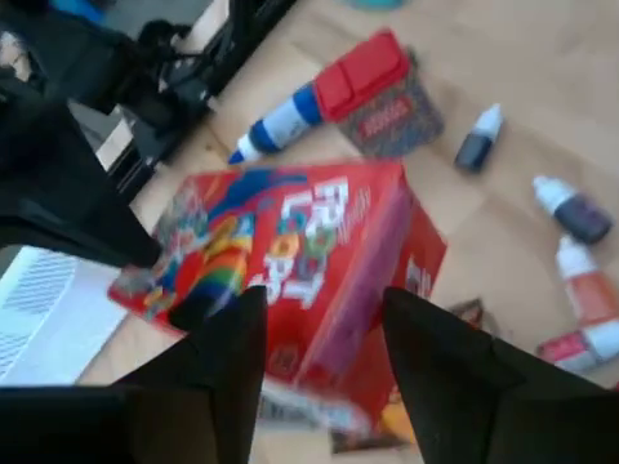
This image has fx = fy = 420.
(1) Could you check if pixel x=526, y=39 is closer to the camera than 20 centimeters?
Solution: No
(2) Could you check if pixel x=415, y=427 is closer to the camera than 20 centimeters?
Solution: Yes
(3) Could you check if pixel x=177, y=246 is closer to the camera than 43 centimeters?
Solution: Yes
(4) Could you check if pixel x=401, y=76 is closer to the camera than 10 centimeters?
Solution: No
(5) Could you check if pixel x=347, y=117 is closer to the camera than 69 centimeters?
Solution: Yes
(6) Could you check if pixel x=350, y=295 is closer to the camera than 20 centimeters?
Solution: Yes
